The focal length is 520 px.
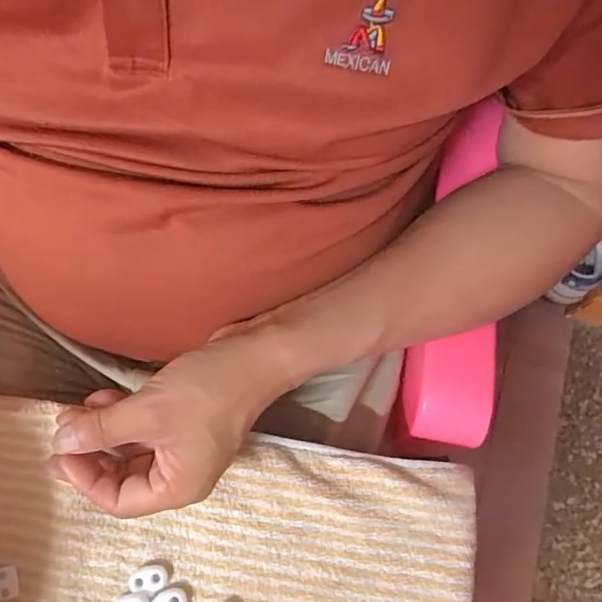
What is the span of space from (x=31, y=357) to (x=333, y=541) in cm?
26.1

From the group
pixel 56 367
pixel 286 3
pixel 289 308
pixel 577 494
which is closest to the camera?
pixel 286 3

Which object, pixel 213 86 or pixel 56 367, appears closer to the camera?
pixel 213 86

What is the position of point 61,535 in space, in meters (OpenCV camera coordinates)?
(-0.144, 0.141, 0.305)

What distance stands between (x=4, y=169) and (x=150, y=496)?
0.188m

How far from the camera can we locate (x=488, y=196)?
1.024 ft

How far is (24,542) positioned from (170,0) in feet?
1.006

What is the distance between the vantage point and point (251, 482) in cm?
31.7

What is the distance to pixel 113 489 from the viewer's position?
0.909ft

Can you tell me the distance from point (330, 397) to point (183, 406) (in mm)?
130

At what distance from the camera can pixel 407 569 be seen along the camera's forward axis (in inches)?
11.87

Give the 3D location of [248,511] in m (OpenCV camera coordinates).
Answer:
(-0.033, 0.131, 0.313)

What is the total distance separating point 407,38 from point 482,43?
0.031 meters

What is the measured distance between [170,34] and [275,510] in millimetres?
259

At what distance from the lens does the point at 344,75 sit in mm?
227

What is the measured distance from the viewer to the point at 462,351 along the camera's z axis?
0.340m

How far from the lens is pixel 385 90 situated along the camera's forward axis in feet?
0.749

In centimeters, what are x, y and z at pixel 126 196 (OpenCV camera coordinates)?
(-8.7, -5.2, 26.3)

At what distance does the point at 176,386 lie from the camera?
0.857 feet

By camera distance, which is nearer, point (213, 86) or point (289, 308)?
point (213, 86)

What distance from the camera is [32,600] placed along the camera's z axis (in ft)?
0.983

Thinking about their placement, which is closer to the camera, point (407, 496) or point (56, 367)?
point (407, 496)

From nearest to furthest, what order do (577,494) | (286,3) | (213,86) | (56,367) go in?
1. (286,3)
2. (213,86)
3. (56,367)
4. (577,494)
